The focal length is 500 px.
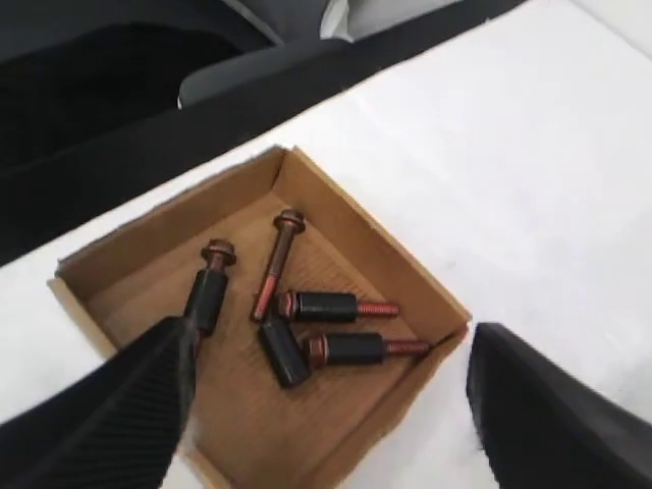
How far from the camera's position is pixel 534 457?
8.8 cm

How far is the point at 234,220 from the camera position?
0.320 m

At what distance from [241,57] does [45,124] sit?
1.231ft

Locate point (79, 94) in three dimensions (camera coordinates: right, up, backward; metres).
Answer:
(-0.336, 0.175, -0.689)

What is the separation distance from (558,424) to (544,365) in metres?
0.017

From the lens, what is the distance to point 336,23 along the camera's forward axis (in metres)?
0.612

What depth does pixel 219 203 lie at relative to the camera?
30.3cm

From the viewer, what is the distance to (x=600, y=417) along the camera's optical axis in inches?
3.07

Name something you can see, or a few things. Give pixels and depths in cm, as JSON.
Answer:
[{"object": "box", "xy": [359, 227], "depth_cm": 30.5}]

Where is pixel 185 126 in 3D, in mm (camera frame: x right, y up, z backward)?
(-98, 67, -350)

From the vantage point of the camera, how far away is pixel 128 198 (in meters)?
0.309

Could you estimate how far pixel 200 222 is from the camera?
0.300 metres

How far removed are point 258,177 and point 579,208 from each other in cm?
26.5

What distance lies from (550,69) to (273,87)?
0.958 ft

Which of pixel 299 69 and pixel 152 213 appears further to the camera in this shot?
pixel 299 69

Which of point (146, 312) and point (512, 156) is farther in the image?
point (512, 156)

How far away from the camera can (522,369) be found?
0.093m

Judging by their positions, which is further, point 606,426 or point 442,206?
point 442,206
